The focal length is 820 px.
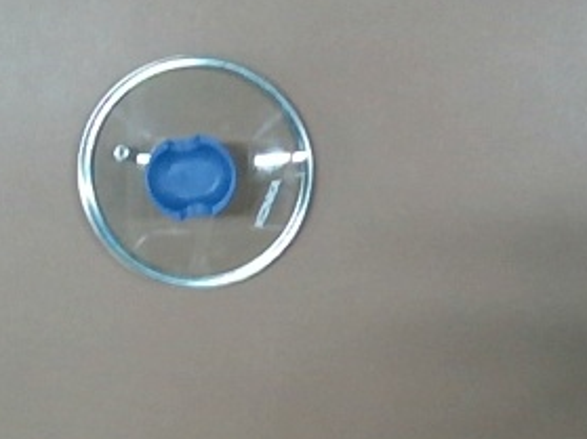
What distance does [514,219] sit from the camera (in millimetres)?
622

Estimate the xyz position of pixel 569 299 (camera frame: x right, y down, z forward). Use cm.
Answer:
(21.4, 6.2, 62.9)

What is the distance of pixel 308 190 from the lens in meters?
0.616

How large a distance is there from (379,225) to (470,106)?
4.43 inches

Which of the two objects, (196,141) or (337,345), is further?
(337,345)

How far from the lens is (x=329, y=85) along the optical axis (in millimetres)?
609

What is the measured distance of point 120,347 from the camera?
628 millimetres

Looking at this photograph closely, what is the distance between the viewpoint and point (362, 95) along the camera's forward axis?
2.002 ft

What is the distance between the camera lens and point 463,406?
637 mm

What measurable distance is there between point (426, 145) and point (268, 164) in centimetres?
12.0

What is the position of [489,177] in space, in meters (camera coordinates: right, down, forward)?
(0.148, -0.032, 0.618)

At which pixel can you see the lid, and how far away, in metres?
(198, 169), 0.560 metres

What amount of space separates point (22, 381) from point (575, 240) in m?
0.440

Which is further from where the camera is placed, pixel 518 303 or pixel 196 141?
pixel 518 303

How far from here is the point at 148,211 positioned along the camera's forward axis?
0.617 m

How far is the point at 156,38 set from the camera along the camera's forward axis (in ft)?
1.980

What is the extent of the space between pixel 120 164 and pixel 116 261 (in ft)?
0.241
